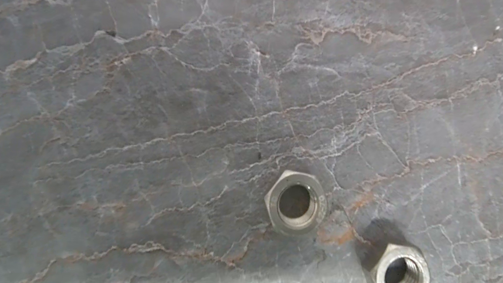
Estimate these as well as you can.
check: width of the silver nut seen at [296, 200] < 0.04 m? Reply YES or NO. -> YES
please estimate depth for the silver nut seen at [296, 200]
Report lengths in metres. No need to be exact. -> Roughly 0.14 m
